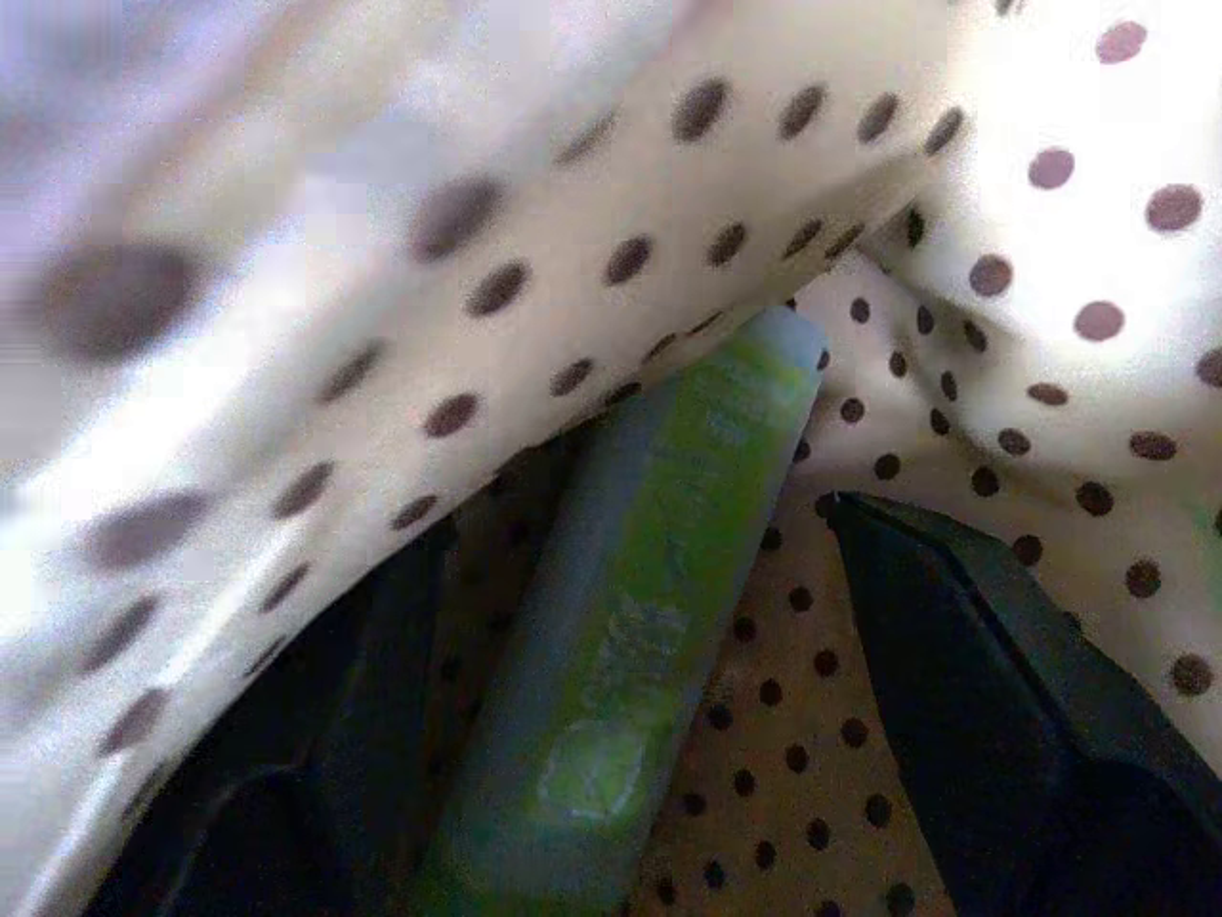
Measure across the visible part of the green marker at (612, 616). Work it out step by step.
Real size ≈ 2.4 cm
Endpoints: (534, 586), (715, 657)
Size in pixels = sqrt((715 - 534)^2 + (657 - 586)^2) = 194 px
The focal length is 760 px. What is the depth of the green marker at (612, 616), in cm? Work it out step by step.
Distance = focal length * real size / size in pixels = 760 * 2.4 / 194 = 9.4 cm
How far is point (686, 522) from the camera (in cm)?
9.2
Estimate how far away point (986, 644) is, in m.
0.066
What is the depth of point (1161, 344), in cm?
7.4
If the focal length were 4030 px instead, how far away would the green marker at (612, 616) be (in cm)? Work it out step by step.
Distance = focal length * real size / size in pixels = 4030 * 2.4 / 194 = 49.9 cm
